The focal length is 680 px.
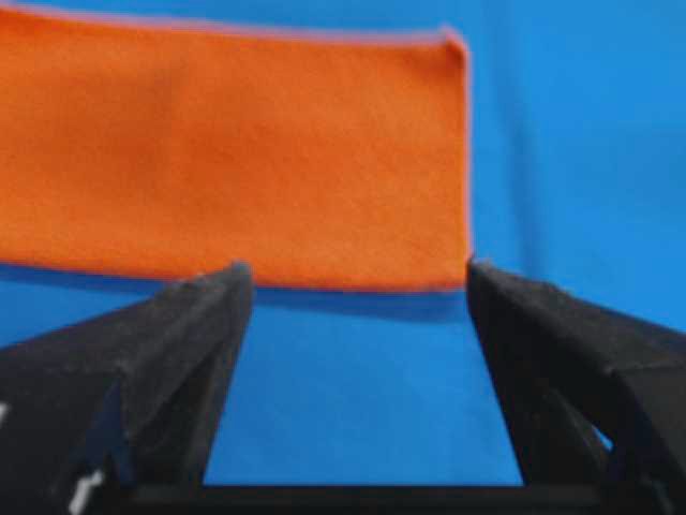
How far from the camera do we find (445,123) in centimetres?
35.2

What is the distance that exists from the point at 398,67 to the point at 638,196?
0.461 ft

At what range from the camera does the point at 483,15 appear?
38.8 cm

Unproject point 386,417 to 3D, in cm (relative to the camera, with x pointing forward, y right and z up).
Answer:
(29.7, 2.4, -7.2)

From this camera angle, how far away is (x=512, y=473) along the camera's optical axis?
28.8cm

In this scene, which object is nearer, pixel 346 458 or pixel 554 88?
pixel 346 458

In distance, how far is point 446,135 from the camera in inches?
13.75

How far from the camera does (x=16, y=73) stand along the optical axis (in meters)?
0.357

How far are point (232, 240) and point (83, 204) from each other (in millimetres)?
76

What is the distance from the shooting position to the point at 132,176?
1.102ft

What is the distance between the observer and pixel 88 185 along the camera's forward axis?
0.333 meters

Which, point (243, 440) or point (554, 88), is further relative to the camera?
point (554, 88)

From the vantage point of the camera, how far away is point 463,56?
14.34 inches

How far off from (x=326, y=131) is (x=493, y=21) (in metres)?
0.124

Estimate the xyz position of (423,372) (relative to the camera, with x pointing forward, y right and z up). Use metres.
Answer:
(0.305, 0.042, -0.053)

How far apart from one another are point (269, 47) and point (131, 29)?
0.250ft

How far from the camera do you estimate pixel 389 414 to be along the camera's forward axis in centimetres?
29.7

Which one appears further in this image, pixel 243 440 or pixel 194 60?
pixel 194 60

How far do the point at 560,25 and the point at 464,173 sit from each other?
0.389 feet

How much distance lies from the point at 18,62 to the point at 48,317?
0.473ft

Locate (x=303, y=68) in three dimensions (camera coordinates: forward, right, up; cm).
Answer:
(36.3, -1.4, 9.8)
